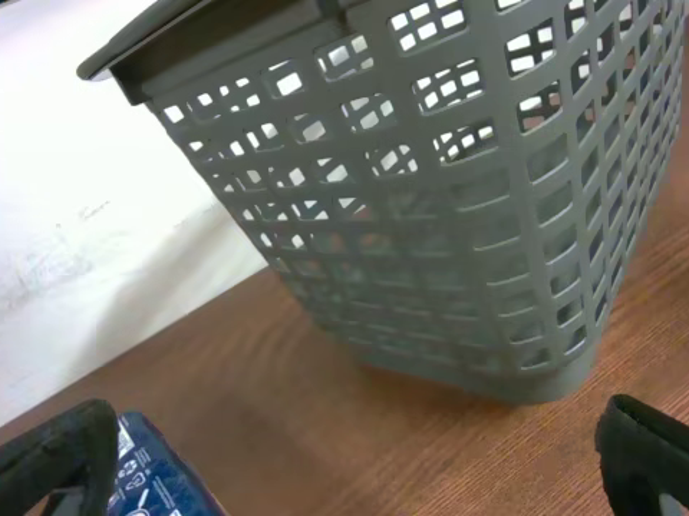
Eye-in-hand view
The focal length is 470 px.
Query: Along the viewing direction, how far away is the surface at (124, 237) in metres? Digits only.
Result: 0.572
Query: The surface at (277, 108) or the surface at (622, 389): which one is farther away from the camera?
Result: surface at (622, 389)
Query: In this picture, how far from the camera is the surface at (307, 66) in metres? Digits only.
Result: 0.182
